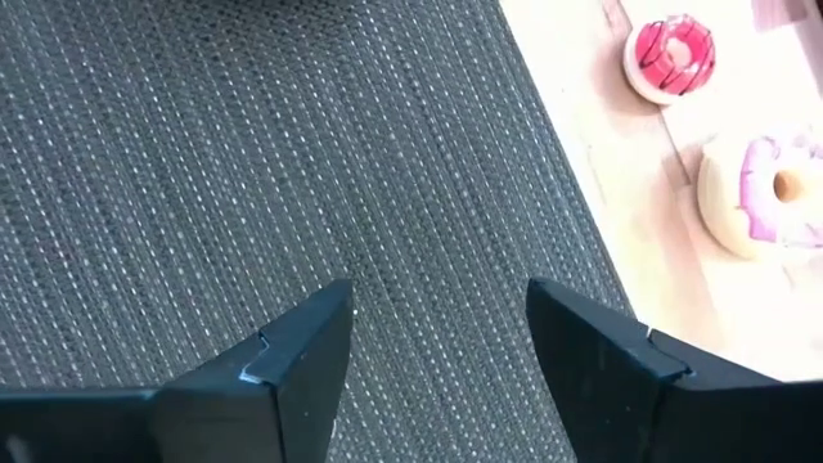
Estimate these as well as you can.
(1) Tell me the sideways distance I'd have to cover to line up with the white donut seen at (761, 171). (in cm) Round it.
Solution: About 17 centimetres right.
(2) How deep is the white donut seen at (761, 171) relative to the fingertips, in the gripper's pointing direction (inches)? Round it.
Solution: The white donut seen at (761, 171): 5 inches.
